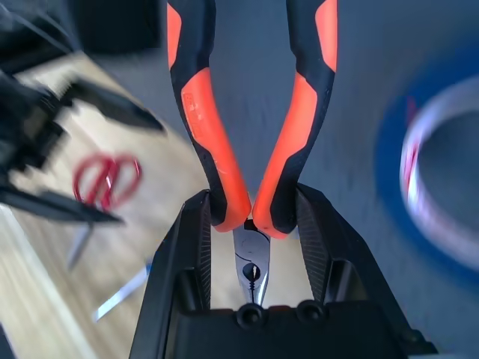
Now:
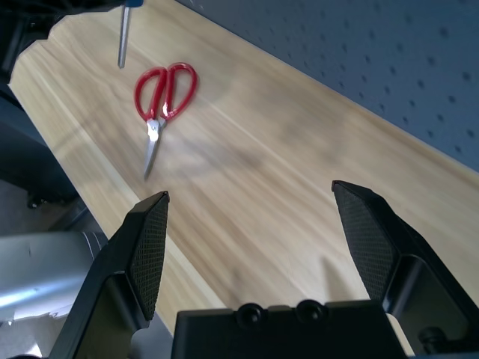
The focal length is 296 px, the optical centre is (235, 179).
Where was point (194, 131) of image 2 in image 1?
[131, 225]
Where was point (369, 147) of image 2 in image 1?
[286, 263]
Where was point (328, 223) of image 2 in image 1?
hidden
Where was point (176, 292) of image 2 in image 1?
out of view
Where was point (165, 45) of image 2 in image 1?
[115, 135]
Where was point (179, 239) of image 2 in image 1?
[96, 342]
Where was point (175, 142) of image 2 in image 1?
[109, 233]
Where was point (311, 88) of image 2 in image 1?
hidden
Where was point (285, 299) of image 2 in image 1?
out of view
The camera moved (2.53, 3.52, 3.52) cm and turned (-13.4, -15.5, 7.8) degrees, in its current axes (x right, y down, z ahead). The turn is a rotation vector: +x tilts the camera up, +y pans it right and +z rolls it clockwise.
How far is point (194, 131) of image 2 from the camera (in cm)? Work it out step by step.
In image 1: (131, 225)
Lens distortion: small
Corrected for the turn = (131, 225) rotated by (13.4, 15.5, -7.8) degrees = (218, 162)
Parallax in y = 162 − 131 = 31 px
Pixels from centre = 162 − 179 = -17 px
Depth = (focal length × move down − pixels from centre × move ahead) / parallax = (296 × 3.52 − (-17) × 3.52) / 31 = (1041.92 − (-59.84)) / 31 = 1101.76 / 31 = 35.5 cm
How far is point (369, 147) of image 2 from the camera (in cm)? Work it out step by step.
In image 1: (286, 263)
Lens distortion: small
Corrected for the turn = (286, 263) rotated by (13.4, 15.5, -7.8) degrees = (378, 182)
Parallax in y = 182 − 147 = 35 px
Pixels from centre = 182 − 179 = 3 px
Depth = (focal length × move down − pixels from centre × move ahead) / parallax = (296 × 3.52 − 3 × 3.52) / 35 = (1041.92 − 10.56) / 35 = 1031.36 / 35 = 29.5 cm
